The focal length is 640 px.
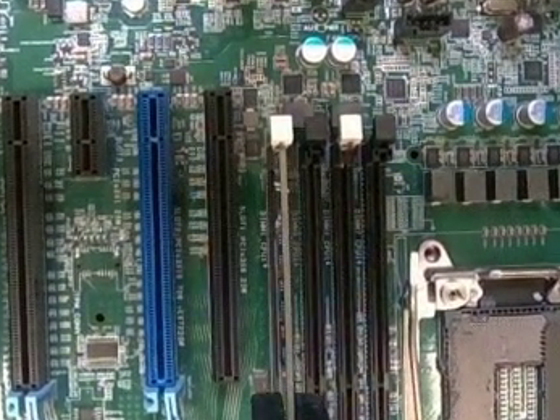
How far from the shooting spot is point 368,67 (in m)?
0.208

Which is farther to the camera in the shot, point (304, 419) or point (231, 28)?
point (231, 28)

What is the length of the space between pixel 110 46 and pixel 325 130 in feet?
0.240

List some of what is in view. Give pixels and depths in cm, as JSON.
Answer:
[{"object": "CPU socket", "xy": [517, 382], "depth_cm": 21.2}, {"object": "ram", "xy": [283, 296], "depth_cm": 20.2}]

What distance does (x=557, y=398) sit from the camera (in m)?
0.213

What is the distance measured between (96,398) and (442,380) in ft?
0.368

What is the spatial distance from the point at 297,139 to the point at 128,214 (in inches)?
2.31

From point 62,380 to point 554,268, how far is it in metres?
0.163

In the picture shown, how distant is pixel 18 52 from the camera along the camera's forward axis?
0.643 ft

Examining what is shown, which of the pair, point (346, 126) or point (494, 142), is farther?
point (494, 142)

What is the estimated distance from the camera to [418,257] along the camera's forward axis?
0.684 feet

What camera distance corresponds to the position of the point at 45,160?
19.7 centimetres

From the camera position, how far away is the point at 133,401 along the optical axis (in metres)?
0.200

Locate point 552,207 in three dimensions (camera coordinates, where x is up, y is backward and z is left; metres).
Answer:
(0.001, -0.215, -0.090)

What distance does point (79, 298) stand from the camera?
0.198 meters

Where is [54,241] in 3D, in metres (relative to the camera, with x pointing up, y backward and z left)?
(-0.010, -0.198, 0.072)

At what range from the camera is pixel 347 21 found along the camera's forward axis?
0.208m

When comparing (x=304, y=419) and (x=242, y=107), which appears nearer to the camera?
(x=304, y=419)
